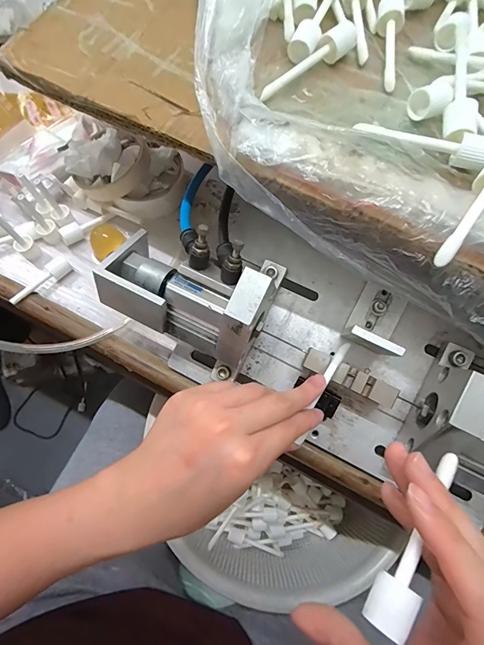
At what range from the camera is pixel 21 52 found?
272 millimetres

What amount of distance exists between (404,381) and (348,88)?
22.2cm

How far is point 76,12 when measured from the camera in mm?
285

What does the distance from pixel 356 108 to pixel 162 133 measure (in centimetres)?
13.4

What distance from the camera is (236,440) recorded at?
0.619ft

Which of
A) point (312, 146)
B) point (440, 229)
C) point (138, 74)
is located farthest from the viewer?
point (138, 74)

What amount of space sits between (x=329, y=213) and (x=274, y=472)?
0.45 meters

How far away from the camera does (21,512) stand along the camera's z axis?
0.764 ft

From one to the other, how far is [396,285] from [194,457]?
0.17 metres

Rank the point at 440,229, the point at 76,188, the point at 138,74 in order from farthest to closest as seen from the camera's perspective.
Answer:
the point at 76,188 → the point at 138,74 → the point at 440,229

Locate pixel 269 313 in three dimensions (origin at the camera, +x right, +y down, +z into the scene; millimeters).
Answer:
(24, -8, 304)

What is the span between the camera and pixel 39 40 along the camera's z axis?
0.28 m

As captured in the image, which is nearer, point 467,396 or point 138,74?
point 467,396

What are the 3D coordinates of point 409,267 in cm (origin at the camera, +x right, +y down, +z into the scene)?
(9.6, -3.2, 20.2)

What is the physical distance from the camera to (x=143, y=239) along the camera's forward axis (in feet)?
0.97

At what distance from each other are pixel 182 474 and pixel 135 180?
29.2 cm

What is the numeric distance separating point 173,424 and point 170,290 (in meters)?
0.10

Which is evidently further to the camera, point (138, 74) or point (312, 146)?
point (138, 74)

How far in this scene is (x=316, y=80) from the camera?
25.3 centimetres

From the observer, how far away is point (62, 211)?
0.37 metres

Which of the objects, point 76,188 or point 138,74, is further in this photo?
point 76,188

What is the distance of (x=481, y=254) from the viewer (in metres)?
0.19

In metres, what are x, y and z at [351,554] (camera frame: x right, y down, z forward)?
(0.141, 0.299, 0.453)
